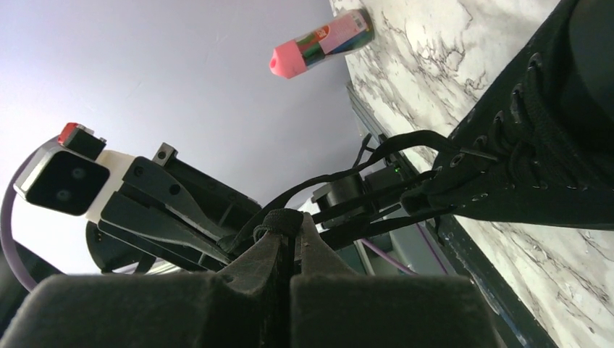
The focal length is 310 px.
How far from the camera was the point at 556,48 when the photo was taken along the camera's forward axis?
9.3 centimetres

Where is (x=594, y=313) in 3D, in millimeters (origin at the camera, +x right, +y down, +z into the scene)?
(185, 89, 202)

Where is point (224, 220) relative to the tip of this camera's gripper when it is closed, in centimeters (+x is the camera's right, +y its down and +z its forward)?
(-5.8, 1.5, 8.8)

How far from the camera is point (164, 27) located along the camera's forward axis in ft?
1.846

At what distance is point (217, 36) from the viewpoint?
0.591 m

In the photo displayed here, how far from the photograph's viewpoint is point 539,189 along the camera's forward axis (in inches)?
5.19

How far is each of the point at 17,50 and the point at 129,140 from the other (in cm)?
23.2

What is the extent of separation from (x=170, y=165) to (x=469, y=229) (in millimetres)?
318

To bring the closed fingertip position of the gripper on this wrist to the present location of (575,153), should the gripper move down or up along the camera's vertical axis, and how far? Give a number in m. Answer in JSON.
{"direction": "up", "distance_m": 0.026}

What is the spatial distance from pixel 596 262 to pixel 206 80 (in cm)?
64.3

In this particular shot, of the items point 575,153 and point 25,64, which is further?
point 25,64

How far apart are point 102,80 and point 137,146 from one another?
0.511ft

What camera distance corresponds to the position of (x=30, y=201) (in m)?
0.205

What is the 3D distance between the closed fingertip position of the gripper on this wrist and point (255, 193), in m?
0.725

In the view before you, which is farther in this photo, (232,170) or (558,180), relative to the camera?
(232,170)

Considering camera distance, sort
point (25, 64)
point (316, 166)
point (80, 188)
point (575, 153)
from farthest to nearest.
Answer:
point (316, 166) → point (25, 64) → point (80, 188) → point (575, 153)

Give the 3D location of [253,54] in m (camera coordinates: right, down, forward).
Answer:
(-0.110, -0.242, 0.627)

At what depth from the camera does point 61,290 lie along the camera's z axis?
0.107 ft

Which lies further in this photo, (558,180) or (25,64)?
(25,64)

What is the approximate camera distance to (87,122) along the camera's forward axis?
64.3 cm

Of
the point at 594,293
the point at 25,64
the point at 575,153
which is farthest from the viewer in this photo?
the point at 25,64

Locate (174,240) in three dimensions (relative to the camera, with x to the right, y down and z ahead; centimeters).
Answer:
(-8.7, 4.2, 20.2)

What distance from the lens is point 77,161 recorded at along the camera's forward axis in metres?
0.222

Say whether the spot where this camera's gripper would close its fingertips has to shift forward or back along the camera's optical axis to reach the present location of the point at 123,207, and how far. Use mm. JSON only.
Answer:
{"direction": "forward", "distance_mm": 65}

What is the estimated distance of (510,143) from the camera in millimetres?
126

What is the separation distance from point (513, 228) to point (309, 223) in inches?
8.56

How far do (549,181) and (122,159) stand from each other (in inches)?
10.65
